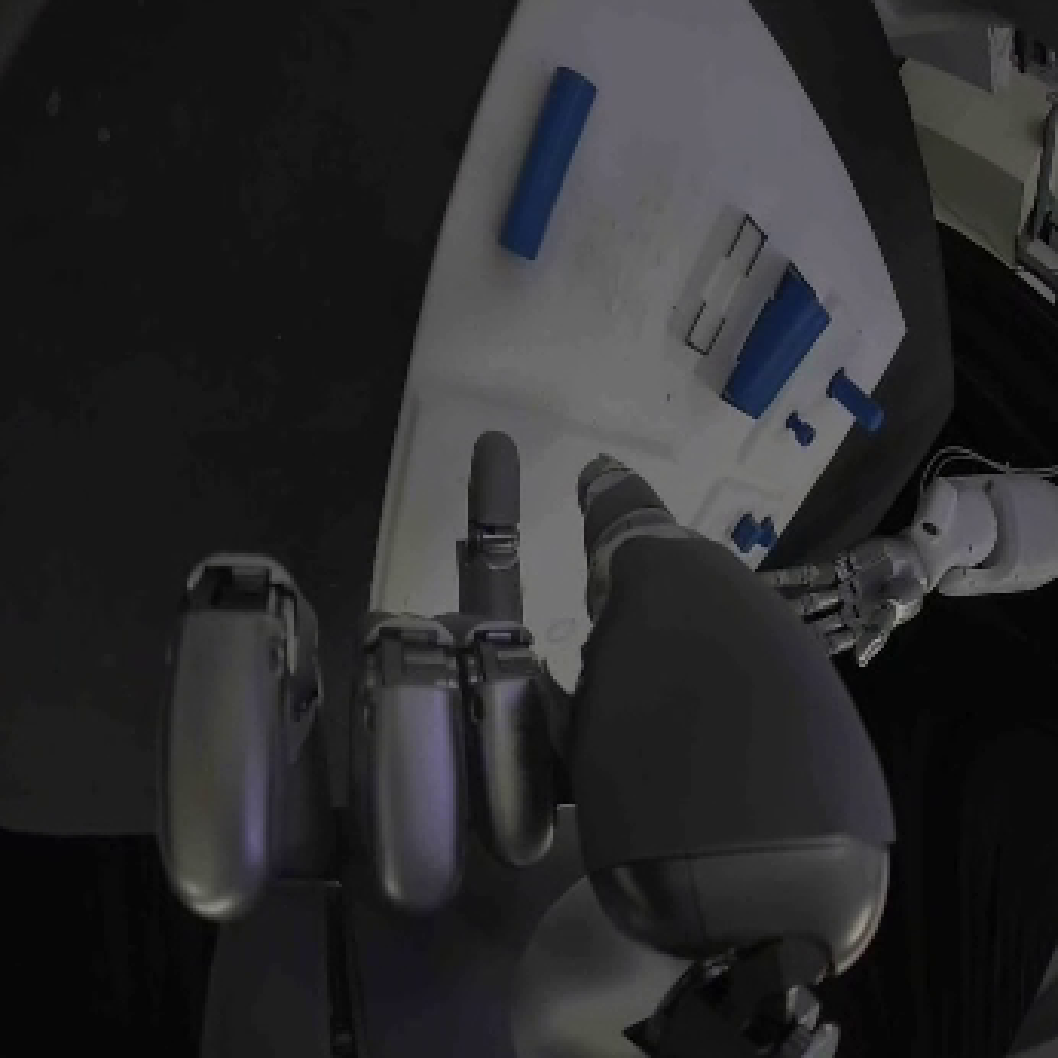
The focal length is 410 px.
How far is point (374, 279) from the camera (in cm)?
12.0
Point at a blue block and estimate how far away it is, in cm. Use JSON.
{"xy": [793, 316], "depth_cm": 16.9}
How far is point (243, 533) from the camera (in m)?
0.148
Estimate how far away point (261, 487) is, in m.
0.142
